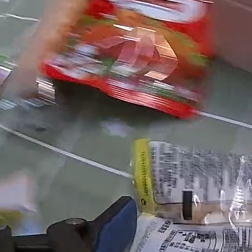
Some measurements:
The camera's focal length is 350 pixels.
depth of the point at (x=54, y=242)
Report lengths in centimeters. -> 8.6 cm.
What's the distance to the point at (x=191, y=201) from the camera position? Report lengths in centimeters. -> 13.8 cm.
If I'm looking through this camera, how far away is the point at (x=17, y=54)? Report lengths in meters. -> 0.271 m.
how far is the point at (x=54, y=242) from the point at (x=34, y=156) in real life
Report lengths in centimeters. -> 13.0 cm.
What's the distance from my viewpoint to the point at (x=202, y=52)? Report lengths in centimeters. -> 21.9 cm.
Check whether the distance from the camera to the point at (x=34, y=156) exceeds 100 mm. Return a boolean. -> True
